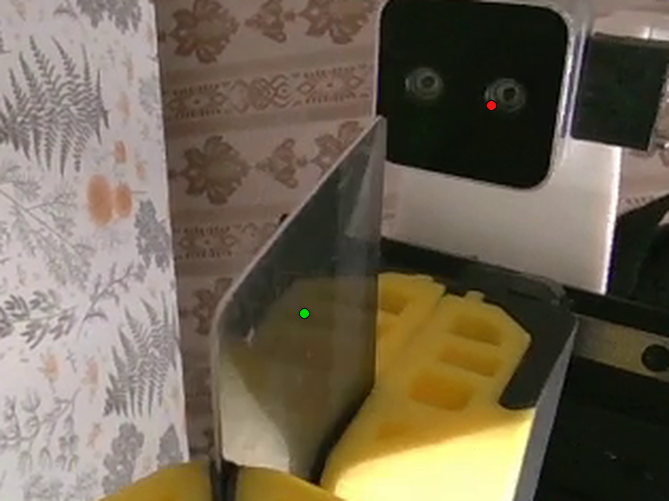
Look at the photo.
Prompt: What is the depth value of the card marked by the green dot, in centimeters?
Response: 10.7 centimeters

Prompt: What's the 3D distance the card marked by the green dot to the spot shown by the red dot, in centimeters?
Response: 9.2 centimeters

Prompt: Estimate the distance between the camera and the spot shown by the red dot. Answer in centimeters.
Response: 18.2 centimeters

